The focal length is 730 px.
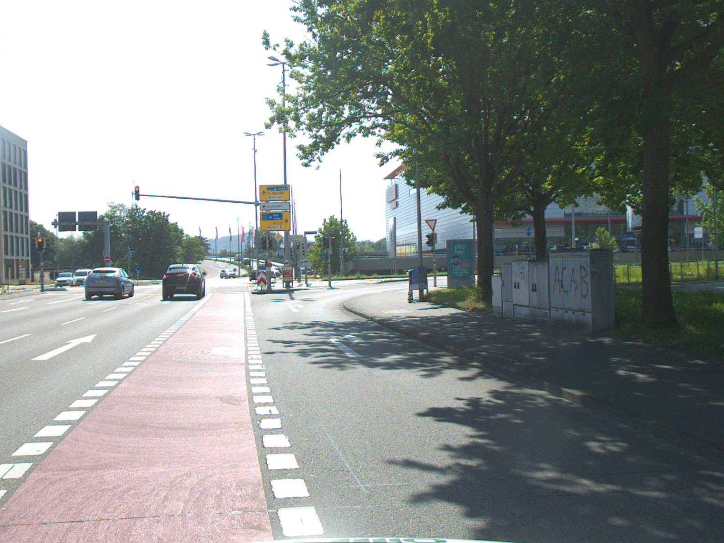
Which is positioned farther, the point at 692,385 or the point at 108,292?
the point at 108,292

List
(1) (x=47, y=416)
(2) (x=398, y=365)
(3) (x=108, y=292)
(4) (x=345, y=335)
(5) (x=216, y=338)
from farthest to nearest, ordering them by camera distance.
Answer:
(3) (x=108, y=292), (4) (x=345, y=335), (5) (x=216, y=338), (2) (x=398, y=365), (1) (x=47, y=416)

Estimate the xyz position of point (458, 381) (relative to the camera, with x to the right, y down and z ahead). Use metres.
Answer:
(1.29, 1.41, 9.83)

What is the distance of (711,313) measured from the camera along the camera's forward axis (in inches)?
615

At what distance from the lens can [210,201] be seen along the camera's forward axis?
4625cm

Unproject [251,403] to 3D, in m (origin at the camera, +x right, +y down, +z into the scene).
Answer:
(-1.25, 1.43, 8.27)

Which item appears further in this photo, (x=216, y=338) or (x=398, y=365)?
(x=216, y=338)

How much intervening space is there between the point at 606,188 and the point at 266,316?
20168mm

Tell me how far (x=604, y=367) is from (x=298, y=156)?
1698cm

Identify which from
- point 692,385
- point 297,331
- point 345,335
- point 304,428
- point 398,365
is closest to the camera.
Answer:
point 304,428

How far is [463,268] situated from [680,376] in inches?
1077

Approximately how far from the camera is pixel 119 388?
9233mm

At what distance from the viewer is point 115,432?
6.80 metres

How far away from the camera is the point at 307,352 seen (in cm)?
1324

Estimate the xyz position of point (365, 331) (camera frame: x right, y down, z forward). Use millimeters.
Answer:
(96, 1417, 18004)

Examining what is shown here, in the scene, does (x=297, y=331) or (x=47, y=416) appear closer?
(x=47, y=416)

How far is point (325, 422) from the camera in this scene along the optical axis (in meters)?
7.40

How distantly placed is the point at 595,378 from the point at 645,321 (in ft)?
16.7

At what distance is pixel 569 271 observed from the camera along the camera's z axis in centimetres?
1574

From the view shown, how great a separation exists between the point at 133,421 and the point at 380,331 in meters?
11.1

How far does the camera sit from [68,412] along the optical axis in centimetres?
766

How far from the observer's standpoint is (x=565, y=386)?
29.4 ft

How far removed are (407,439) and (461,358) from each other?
611 centimetres
